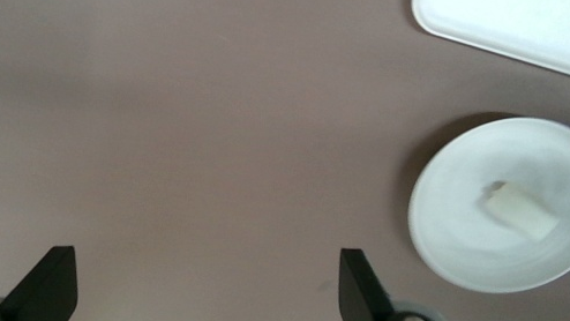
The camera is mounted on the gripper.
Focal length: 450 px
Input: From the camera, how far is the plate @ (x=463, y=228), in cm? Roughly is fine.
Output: 49
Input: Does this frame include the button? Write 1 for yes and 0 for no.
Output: 0
